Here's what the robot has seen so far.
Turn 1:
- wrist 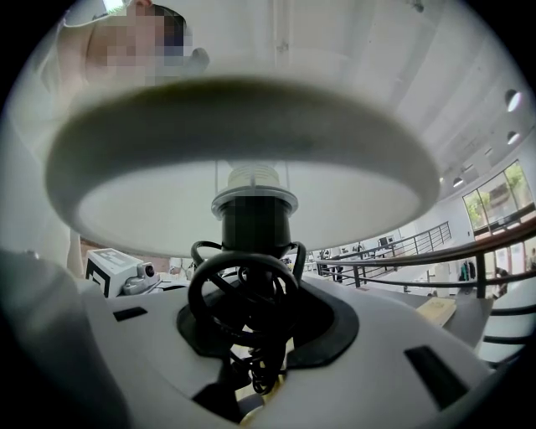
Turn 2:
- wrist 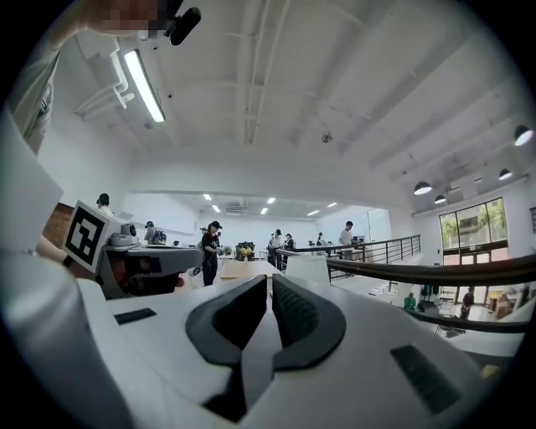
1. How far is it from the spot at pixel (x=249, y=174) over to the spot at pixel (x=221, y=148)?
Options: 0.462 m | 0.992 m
0.992 m
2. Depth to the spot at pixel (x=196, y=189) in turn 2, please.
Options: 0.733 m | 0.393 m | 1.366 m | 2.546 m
2.546 m
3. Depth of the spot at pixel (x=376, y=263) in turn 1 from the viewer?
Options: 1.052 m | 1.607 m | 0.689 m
1.052 m
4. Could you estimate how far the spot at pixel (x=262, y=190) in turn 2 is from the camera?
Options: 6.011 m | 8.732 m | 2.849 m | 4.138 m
2.849 m
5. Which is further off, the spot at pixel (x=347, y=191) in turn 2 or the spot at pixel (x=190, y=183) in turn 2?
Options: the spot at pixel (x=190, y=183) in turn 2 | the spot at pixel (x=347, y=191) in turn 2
the spot at pixel (x=347, y=191) in turn 2
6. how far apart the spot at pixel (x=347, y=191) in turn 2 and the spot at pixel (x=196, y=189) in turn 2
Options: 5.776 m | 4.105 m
4.105 m
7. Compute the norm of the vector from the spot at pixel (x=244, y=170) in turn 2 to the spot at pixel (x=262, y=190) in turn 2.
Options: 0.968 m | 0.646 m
0.646 m
